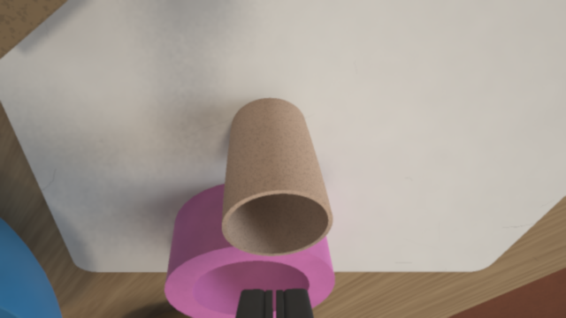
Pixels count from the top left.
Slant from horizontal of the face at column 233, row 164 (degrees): 87
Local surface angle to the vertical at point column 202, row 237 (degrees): 0
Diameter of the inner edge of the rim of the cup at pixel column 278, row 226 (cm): 4.4
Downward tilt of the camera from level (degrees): 45
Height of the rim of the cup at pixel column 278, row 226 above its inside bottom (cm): 6.2
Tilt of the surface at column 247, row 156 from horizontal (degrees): 88
